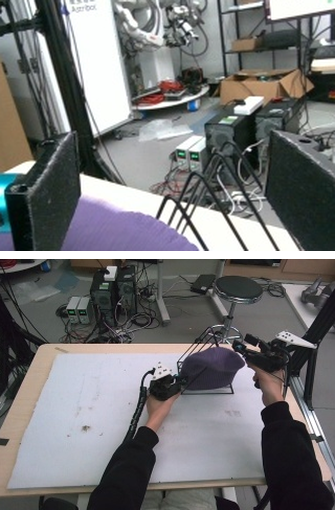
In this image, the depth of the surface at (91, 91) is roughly 7.7 ft.
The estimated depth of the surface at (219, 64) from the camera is 11.1 ft.
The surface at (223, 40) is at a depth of 10.0 ft.
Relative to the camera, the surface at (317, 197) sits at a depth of 0.3 ft.
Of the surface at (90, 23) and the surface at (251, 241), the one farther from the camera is the surface at (90, 23).
